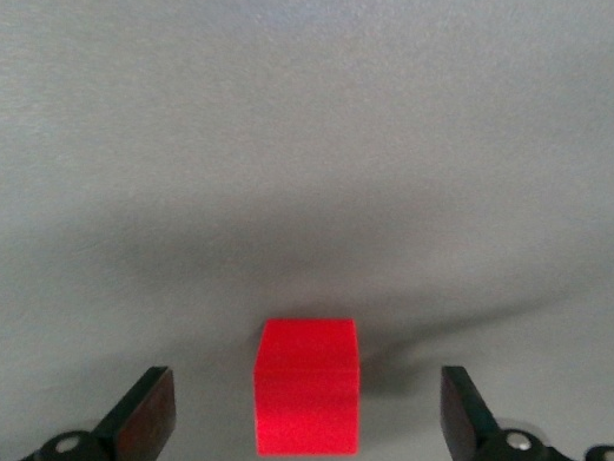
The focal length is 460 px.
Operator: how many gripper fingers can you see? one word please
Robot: two
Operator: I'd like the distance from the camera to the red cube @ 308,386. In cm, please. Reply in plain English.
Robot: Judging by eye, the red cube @ 308,386 is 14.3 cm from the camera.
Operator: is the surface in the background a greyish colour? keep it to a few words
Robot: yes, it's grey
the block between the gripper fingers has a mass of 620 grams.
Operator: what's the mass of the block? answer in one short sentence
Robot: the block has a mass of 620 grams.
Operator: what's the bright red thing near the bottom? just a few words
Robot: a red block
